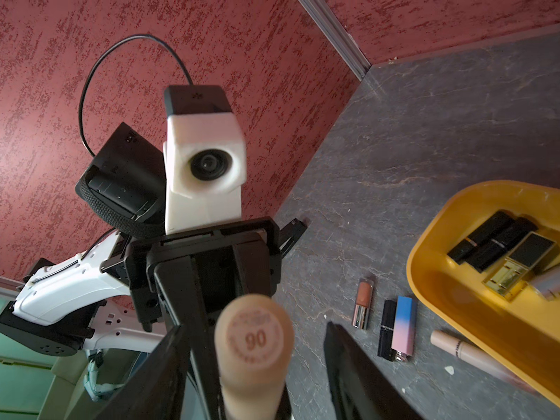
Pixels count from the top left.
Prompt: Compute the depth of point 360,337 in camera coordinates.
A: 20 centimetres
B: 41 centimetres
Response: B

Prompt: How much farther off is point 147,105 than point 481,188?
A: 53 centimetres
B: 23 centimetres
C: 35 centimetres
Response: B

Prompt: Depth check: which is nearer the camera, point 171,68 or point 413,299?
A: point 413,299
B: point 171,68
Response: A

Prompt: Give me the depth of point 9,50.
A: 41 centimetres
B: 75 centimetres
C: 23 centimetres
D: 135 centimetres
Response: A

Prompt: what's the real distance point 75,258 to point 481,188
A: 51 centimetres
B: 24 centimetres
Response: A

Prompt: What's the distance from my viewpoint to point 75,258?
A: 46 centimetres
B: 27 centimetres
C: 9 centimetres
D: 16 centimetres
Response: B

